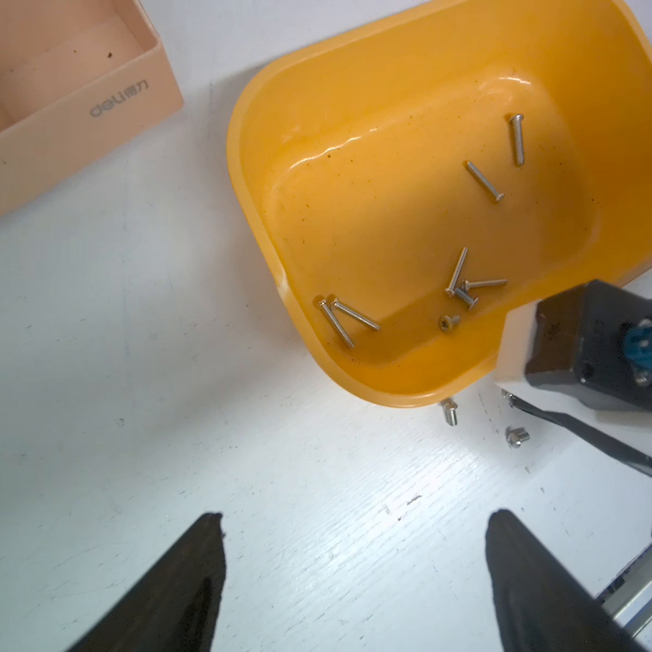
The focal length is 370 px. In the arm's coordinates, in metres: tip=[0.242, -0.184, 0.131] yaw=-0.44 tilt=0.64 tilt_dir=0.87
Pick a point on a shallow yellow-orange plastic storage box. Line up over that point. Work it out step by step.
Shallow yellow-orange plastic storage box: pixel (360, 123)
Going straight down, the gripper lands at: (321, 444)
Offset right in the picture ~ 0.021 m
Offset up in the picture ~ 0.187 m
Picture right, in the arm's axes = (cos(yaw), sin(yaw)) = (cos(-0.44), sin(-0.44)) = (0.905, -0.426)
Picture up, in the arm's axes = (-sin(yaw), cos(yaw)) = (0.426, 0.905)
Move = offset right * picture right + offset up * picture up = 0.021 * (0.905, -0.426) + 0.187 * (0.426, 0.905) = (0.099, 0.160) m
Target = tip + move = (0.242, -0.184) + (0.099, 0.160) = (0.341, -0.024) m
Length of the move = sqrt(0.099**2 + 0.160**2) = 0.188 m
Lined up already (within 0.02 m)? 0.188 >= 0.02, so no
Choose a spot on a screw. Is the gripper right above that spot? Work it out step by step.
Screw: pixel (476, 173)
Going straight down, the gripper lands at: (321, 444)
Offset right in the picture ~ 0.101 m
Offset up in the picture ~ 0.165 m
Picture right, in the arm's axes = (cos(yaw), sin(yaw)) = (cos(-0.44), sin(-0.44)) = (0.905, -0.426)
Picture up, in the arm's axes = (-sin(yaw), cos(yaw)) = (0.426, 0.905)
Move = offset right * picture right + offset up * picture up = 0.101 * (0.905, -0.426) + 0.165 * (0.426, 0.905) = (0.162, 0.106) m
Target = tip + move = (0.242, -0.184) + (0.162, 0.106) = (0.404, -0.078) m
Length of the move = sqrt(0.162**2 + 0.106**2) = 0.194 m
Lined up (within 0.02 m)? 0.194 >= 0.02, so no
